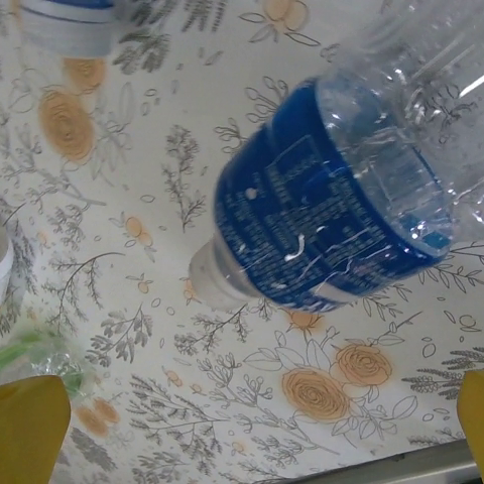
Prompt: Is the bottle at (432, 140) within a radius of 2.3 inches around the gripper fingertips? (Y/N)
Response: N

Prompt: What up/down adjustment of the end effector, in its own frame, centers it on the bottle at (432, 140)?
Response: up: 1.8 inches

